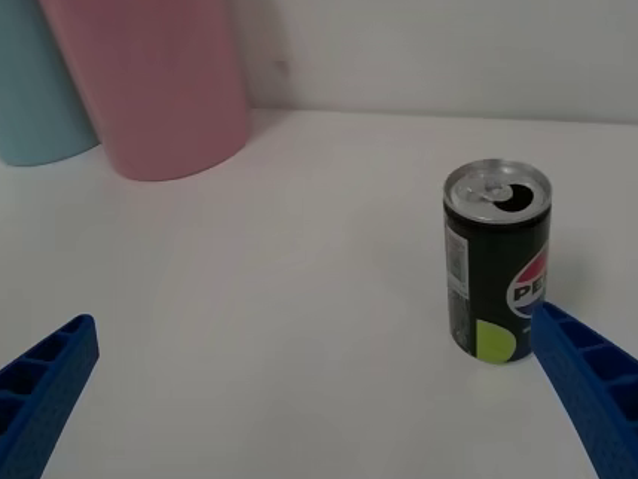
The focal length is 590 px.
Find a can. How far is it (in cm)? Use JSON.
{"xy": [495, 261], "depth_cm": 28.1}
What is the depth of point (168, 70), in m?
0.492
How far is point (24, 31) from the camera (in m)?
0.536
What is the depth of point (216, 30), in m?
0.518
